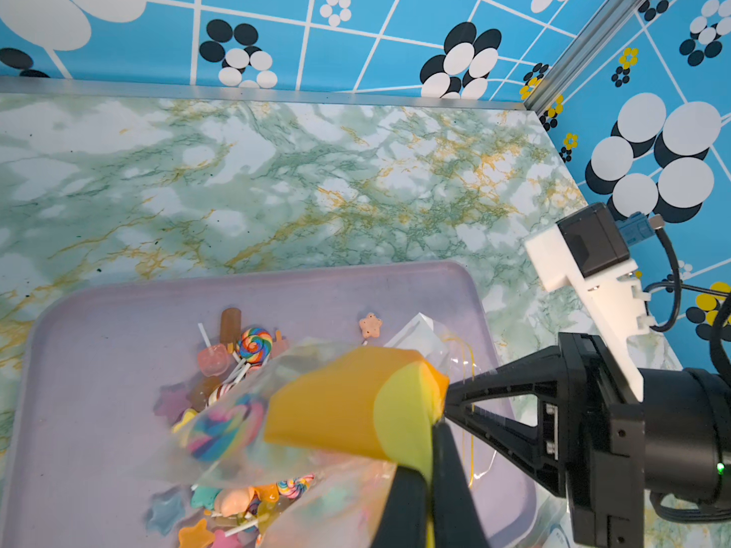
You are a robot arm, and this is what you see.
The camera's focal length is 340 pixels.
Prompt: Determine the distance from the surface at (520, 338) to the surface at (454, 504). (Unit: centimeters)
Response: 40.1 cm

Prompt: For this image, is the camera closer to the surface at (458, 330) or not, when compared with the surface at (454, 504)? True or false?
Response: false

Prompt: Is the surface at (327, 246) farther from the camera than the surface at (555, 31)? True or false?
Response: false

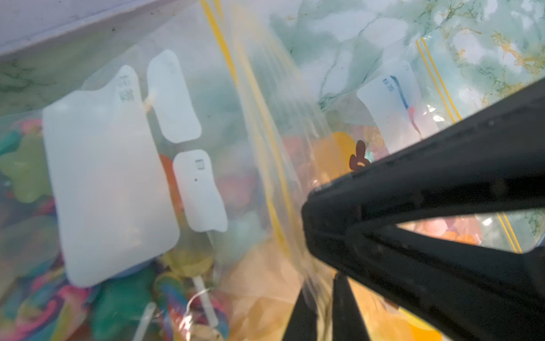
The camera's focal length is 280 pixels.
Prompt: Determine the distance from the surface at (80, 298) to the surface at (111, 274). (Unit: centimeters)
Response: 1.3 cm

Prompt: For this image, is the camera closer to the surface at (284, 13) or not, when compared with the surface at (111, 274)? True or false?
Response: false

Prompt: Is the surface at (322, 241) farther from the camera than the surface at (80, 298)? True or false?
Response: false

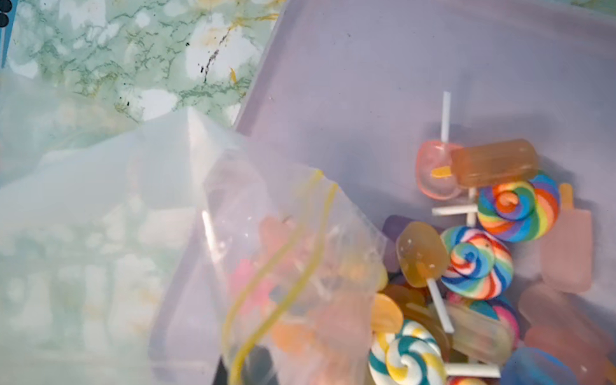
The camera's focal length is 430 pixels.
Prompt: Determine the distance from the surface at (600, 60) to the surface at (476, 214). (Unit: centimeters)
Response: 6.8 cm

